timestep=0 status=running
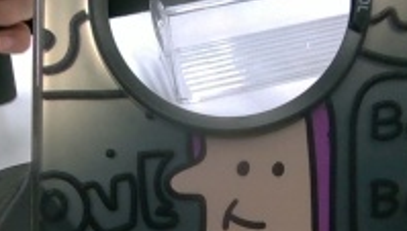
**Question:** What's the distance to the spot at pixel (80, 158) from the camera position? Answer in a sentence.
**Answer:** I'd say 8.3 centimetres.

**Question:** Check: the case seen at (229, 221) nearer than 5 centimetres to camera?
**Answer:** no

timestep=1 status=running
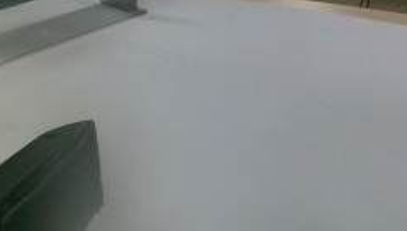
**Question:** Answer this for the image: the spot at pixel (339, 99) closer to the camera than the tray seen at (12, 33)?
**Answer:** yes

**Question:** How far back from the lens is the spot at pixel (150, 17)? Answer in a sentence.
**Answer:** That's 49.5 centimetres.

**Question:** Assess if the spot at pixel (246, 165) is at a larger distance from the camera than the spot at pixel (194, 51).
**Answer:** no

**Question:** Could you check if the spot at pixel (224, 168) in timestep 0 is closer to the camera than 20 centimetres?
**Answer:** yes

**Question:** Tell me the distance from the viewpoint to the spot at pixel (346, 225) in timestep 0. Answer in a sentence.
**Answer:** Its depth is about 8.3 centimetres.

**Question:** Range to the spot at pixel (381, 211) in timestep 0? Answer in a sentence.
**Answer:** I'd say 8.3 centimetres.

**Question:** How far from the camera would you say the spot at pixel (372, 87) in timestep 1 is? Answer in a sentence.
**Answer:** I'd estimate 29.1 centimetres.

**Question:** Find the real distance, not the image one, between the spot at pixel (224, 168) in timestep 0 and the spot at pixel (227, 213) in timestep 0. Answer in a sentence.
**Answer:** I get 0.9 centimetres.

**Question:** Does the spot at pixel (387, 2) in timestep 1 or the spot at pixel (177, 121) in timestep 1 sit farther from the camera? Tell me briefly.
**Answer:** the spot at pixel (387, 2) in timestep 1

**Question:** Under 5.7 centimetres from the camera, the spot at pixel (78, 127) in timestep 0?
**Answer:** no

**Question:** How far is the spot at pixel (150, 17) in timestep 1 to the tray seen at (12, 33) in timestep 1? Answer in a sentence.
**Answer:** That's roughly 16.5 centimetres.

